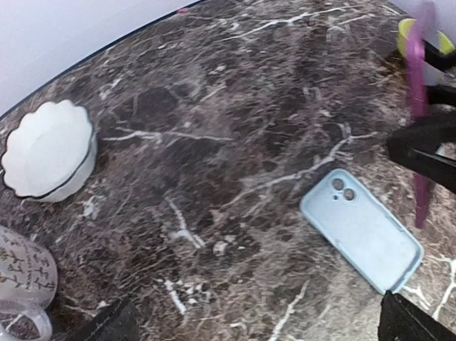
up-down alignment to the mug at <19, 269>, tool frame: Down 3.2 in.
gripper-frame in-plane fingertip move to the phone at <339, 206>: Right 3.8 in / down 3.7 in.
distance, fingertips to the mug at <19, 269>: 9.4 in.
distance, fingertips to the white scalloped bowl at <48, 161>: 14.0 in.
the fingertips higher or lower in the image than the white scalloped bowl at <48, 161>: Lower.
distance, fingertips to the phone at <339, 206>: 10.0 in.
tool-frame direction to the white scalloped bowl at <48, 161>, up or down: Down.
